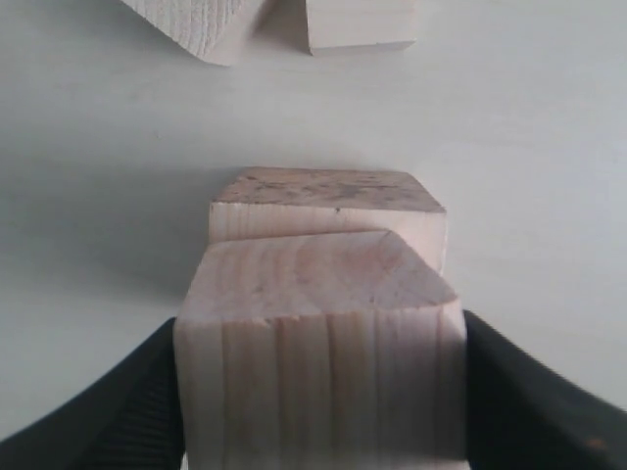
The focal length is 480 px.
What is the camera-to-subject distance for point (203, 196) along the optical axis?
9.52 inches

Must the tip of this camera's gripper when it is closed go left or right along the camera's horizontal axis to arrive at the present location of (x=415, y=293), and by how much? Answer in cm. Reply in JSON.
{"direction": "right", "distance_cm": 2.1}

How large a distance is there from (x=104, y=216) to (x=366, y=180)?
0.444 feet

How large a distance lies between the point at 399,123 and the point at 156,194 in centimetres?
12.4

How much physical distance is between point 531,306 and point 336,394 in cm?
19.9

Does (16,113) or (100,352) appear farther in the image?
(100,352)

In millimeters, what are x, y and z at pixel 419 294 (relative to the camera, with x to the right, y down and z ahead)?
(23, 17, 103)

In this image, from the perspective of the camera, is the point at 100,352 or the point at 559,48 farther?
the point at 100,352

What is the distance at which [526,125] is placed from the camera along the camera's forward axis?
22.6cm

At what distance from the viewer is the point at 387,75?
8.79 inches

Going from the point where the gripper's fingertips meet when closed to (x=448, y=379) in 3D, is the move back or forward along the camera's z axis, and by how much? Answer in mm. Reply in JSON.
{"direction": "back", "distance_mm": 21}

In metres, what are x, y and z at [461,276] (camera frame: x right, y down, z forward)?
(0.076, 0.031, 0.246)

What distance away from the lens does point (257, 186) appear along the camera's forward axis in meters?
0.189

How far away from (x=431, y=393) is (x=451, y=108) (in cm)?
15.9

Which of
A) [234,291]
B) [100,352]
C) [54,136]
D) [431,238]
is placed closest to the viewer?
[234,291]

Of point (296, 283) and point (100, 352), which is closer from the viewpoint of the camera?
point (296, 283)

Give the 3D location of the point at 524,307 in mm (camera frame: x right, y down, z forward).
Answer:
(108, 47, 248)

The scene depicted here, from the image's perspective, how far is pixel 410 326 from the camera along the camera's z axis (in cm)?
9.7

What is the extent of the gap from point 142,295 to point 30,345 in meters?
0.072

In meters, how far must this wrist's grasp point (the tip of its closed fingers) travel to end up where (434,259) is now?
0.060

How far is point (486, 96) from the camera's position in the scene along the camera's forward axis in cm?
22.4

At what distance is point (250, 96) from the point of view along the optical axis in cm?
22.9

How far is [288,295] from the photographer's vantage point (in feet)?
0.345

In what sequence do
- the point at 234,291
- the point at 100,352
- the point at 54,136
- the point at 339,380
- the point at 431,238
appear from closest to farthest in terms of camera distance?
1. the point at 339,380
2. the point at 234,291
3. the point at 431,238
4. the point at 54,136
5. the point at 100,352

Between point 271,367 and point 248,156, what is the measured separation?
0.505 ft

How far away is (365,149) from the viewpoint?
232 millimetres

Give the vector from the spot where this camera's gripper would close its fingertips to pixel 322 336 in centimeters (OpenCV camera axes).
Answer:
(0.1, -0.9, -2.2)
